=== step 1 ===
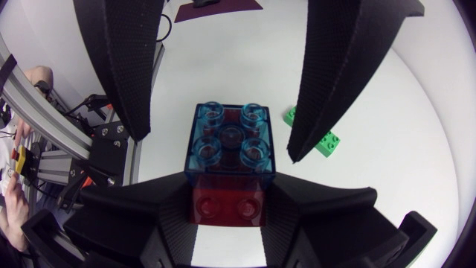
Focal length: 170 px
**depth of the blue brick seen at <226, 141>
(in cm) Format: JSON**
{"value_cm": 5.8}

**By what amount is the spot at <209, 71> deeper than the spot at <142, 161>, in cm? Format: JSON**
{"value_cm": 10.0}

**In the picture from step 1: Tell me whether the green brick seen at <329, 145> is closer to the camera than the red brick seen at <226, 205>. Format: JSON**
{"value": false}

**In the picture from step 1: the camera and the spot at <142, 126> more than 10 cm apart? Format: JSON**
{"value": false}

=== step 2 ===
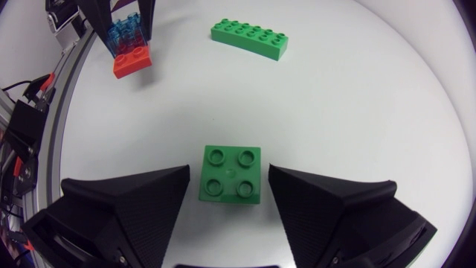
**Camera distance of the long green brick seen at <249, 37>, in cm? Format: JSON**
{"value_cm": 17.7}

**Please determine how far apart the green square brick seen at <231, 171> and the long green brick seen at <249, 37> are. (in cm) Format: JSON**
{"value_cm": 15.6}

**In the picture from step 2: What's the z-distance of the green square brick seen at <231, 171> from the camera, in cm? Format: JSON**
{"value_cm": 8.8}

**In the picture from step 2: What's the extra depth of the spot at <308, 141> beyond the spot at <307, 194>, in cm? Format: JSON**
{"value_cm": 6.9}

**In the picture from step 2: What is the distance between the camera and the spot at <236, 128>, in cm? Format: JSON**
{"value_cm": 14.2}

